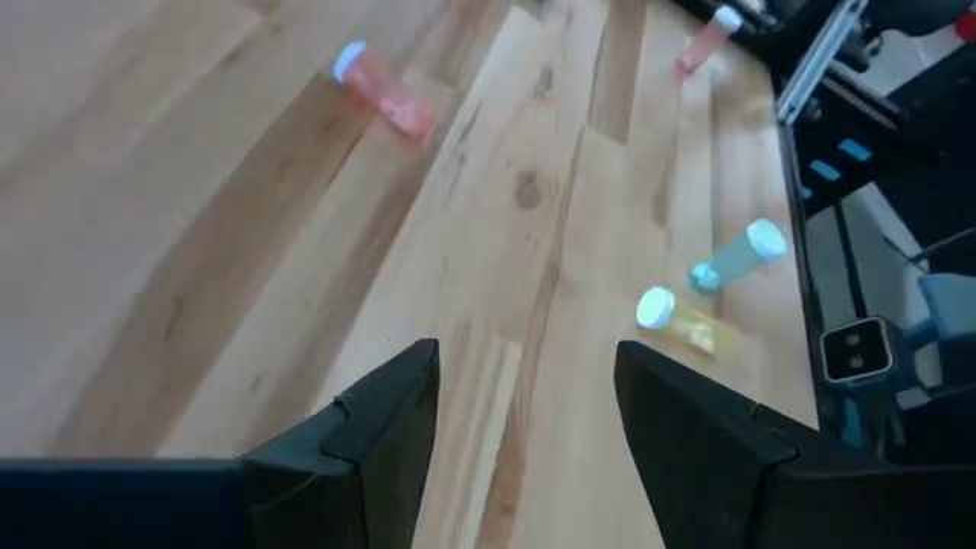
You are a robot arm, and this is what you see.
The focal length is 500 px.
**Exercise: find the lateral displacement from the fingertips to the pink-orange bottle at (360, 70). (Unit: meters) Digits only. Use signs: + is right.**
-0.089

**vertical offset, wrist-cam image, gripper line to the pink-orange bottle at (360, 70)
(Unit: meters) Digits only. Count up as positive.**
0.072

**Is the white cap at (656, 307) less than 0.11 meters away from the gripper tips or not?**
no

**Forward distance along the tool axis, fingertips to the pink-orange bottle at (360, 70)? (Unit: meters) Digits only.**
0.222

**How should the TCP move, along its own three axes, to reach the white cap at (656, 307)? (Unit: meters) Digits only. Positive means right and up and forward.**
[0.089, -0.063, 0.179]

